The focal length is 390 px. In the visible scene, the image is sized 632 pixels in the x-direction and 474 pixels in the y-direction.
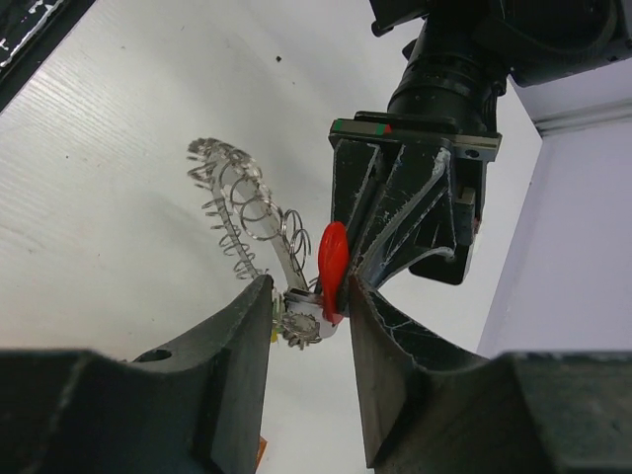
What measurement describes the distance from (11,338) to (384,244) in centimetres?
28.4

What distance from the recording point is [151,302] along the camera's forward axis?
13.29 inches

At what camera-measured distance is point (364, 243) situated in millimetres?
161

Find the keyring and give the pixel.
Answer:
[237, 197]

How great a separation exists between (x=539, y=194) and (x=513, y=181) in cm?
7.8

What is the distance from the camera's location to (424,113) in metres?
0.21

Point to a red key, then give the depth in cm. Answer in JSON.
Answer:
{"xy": [333, 257], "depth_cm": 14.7}

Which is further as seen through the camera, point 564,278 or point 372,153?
point 564,278

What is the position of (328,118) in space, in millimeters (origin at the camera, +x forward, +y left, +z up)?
(450, -14, 141)

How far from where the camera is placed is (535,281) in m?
0.68

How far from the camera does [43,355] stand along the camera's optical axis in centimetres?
3.4

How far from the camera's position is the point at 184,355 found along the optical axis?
0.07 metres

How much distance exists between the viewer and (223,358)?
71 mm

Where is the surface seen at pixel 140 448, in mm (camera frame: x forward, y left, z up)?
(39, 18, -22)

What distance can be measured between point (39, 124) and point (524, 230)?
0.77 meters

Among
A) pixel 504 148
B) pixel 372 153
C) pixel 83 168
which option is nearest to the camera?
pixel 372 153

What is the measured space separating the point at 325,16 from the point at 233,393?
0.47 meters

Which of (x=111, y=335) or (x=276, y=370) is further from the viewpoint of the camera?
(x=276, y=370)

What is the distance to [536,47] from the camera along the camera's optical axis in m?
0.19
